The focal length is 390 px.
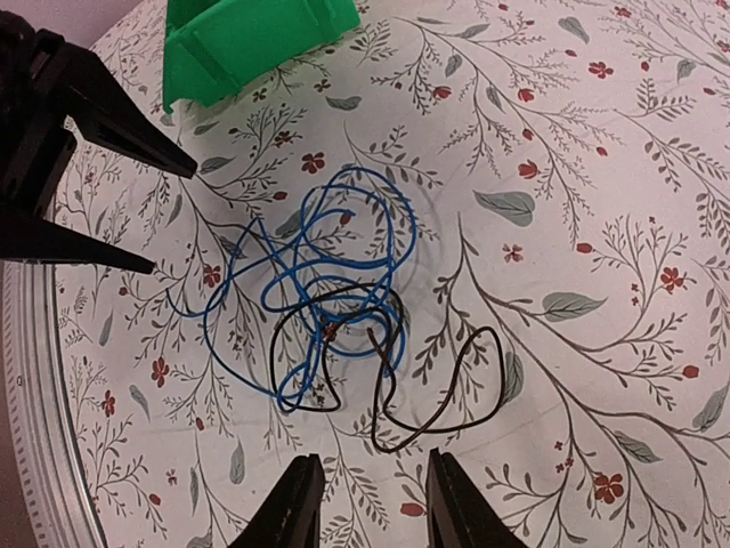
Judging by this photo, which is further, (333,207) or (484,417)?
(333,207)

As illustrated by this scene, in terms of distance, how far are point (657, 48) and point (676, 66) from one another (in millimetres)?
20

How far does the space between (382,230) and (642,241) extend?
14.0 cm

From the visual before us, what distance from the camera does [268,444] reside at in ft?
0.622

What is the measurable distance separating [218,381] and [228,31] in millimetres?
236

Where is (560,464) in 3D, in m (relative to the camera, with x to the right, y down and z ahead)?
(0.088, 0.088, 0.147)

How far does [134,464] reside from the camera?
211 mm

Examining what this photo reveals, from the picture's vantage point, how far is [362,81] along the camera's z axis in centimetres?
24.7

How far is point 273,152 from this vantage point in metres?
0.250

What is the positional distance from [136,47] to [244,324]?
44.7 cm

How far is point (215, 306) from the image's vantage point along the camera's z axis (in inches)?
8.75

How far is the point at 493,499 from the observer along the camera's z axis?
15.1 centimetres

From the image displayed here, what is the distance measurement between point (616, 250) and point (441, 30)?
0.195 m

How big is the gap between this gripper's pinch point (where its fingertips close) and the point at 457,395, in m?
0.088

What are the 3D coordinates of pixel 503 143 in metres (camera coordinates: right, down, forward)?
(0.078, -0.072, 0.203)

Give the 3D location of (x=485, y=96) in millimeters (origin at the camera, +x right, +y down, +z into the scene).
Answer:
(73, -108, 216)

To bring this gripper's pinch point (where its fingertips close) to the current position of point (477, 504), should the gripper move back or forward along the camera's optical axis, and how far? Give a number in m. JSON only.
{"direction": "back", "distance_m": 0.027}

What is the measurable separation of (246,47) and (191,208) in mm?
128

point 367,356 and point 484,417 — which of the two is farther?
point 367,356

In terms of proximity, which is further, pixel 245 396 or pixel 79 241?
pixel 245 396

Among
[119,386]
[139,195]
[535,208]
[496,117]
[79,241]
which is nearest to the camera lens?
[79,241]

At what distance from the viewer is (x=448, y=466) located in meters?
0.083

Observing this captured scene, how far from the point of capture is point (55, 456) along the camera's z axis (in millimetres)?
235

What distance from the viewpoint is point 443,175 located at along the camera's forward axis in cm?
20.8

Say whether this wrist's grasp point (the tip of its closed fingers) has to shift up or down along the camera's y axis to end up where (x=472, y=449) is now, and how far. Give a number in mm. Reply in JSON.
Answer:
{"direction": "down", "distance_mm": 29}

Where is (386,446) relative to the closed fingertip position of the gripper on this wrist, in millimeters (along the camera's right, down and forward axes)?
(8, 32, 80)

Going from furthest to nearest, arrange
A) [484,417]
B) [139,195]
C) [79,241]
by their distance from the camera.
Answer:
1. [139,195]
2. [484,417]
3. [79,241]
